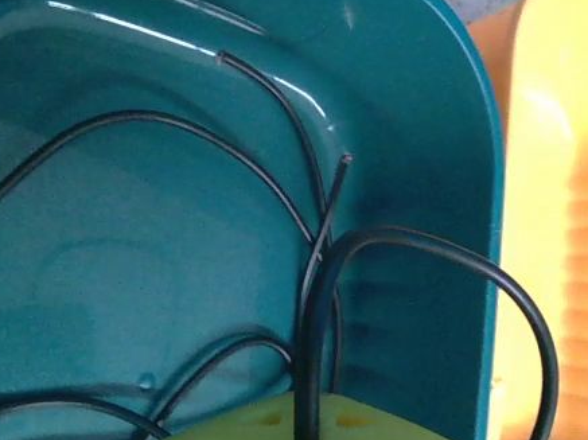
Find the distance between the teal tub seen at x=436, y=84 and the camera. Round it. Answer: The teal tub seen at x=436, y=84 sits about 16 centimetres away.
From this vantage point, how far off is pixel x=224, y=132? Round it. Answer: It's 18 centimetres away.
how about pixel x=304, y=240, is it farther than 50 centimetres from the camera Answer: No
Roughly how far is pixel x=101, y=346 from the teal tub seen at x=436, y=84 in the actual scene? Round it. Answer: Roughly 13 centimetres.
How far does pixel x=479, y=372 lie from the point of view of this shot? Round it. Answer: About 15 centimetres.
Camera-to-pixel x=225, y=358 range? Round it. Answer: Close to 17 centimetres.
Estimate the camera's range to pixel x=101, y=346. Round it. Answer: I'd estimate 15 centimetres.
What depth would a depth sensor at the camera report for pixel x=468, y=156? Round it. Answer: Maybe 17 centimetres.
